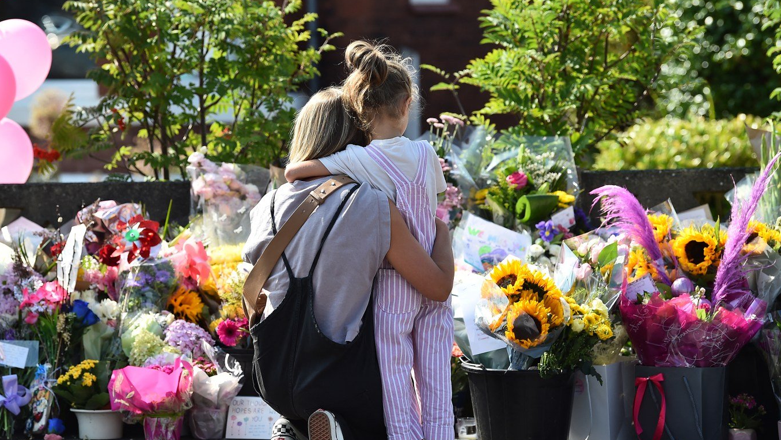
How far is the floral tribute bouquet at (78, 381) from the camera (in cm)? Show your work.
Opposite edges: (52, 387), (107, 387)
Actual span ~ 26.2 cm
Span in the image = 107 - 52 = 55 px
Focal length ~ 1960 px
Distance from the camera = focal length * actual span / span in the image = 1960 * 26.2 / 55 = 933.7 cm
